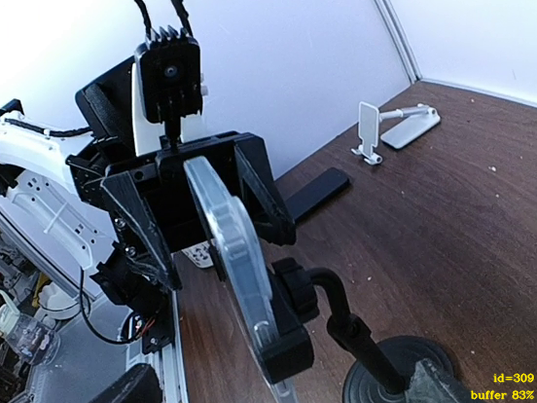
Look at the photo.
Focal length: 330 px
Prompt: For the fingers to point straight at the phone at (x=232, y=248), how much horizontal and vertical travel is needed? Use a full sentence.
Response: The alignment correction needed for the phone at (x=232, y=248) in the end effector's frame is 1.6 centimetres left and 3.3 centimetres up.

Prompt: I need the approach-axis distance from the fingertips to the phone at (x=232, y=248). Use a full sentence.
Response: For the fingertips to be even with the phone at (x=232, y=248), the arm must advance 2.7 centimetres.

